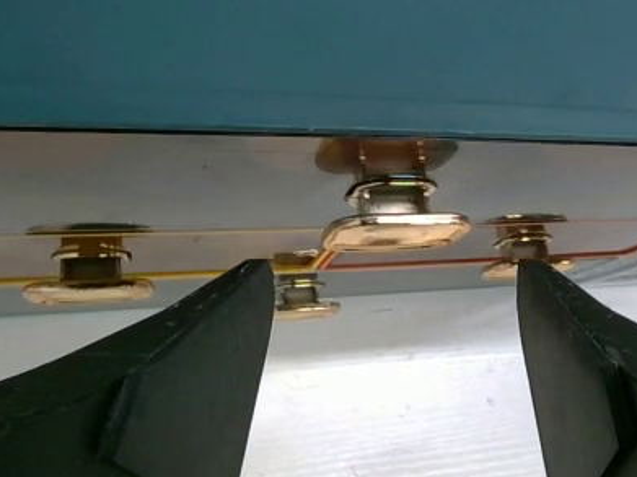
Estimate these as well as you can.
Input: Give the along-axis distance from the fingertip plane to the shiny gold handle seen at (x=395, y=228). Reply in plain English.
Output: The approach-axis offset between the TCP and the shiny gold handle seen at (x=395, y=228) is 0.017m.
